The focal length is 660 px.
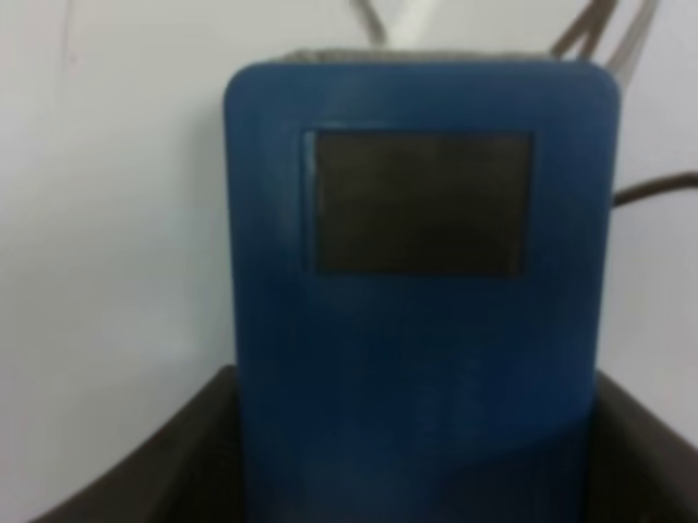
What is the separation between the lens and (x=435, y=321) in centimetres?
9.0

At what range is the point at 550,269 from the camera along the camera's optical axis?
8.8 cm

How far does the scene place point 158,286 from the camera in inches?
4.96

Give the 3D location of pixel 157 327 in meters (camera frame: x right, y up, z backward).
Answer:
(-0.036, -0.013, -0.127)

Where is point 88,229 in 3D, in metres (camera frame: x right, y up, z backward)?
(-0.049, 0.005, -0.126)

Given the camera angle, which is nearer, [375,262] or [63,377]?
[375,262]

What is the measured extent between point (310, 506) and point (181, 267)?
0.169 ft

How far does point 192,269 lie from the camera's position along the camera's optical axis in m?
0.124

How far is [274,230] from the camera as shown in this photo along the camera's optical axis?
0.089 m

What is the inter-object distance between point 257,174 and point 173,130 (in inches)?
1.57

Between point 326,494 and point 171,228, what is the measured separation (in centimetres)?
5.7

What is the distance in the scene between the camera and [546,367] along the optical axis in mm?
90

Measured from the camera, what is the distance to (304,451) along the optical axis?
95mm

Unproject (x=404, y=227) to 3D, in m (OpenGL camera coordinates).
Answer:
(0.007, 0.004, -0.088)

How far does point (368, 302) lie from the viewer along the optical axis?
0.295 ft

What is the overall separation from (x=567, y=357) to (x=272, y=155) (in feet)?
0.158

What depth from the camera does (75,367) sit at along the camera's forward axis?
0.430 feet

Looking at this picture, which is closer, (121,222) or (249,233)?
(249,233)

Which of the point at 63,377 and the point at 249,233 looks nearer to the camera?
the point at 249,233

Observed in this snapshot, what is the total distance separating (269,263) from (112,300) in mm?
52

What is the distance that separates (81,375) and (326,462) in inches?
2.42
